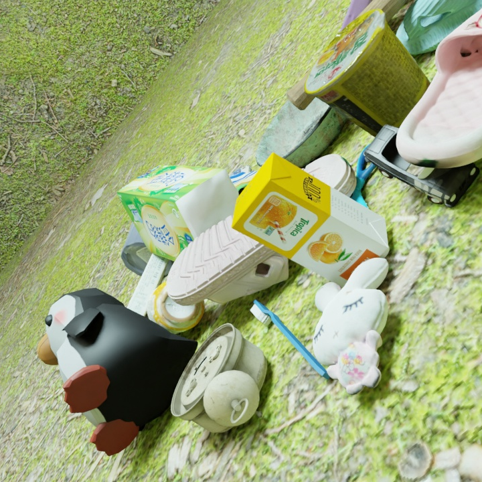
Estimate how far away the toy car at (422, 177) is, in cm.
49.9
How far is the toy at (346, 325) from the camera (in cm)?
46.4
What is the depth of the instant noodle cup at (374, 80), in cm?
58.4
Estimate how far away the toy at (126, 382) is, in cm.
68.3
